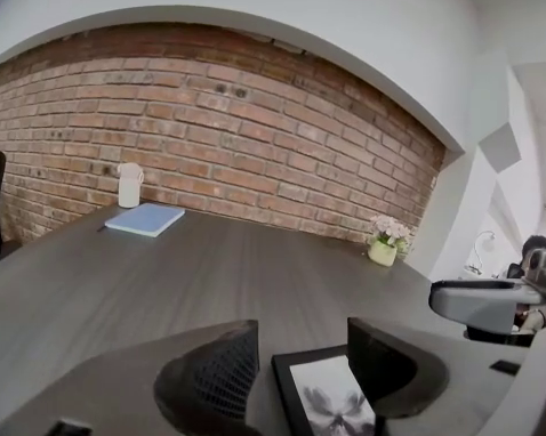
**How long would a straight line from the spot at column 410, row 223 to the spot at column 390, row 251 be? Use inches. Round it. Reply in plain English.**
~16 inches

**Camera-to-spot at column 390, row 251 range? Use inches. Round it. Reply in plain English.**
It's roughly 21 inches from the lens.

**Estimate depth: the spot at column 459, row 172. Use inches. Round it. Reply in plain English.**
Depth: 22 inches.

**How far is the spot at column 410, row 223 beyond the spot at column 221, row 206 as seen from the camera? Use inches. Round it. Reply in plain English.**
Close to 5 inches.

**How big is the depth gap between the spot at column 312, row 139 and the spot at column 344, row 324? Use inches. Round it. Reply in plain English.**
15 inches more distance.

**Would you say the spot at column 274, row 305 lies more than 5 inches from where the camera is?**
Yes

**what's the real distance the spot at column 221, row 206 to the spot at column 274, row 305
Use inches. Round it. Reply in plain English.**
Close to 18 inches.

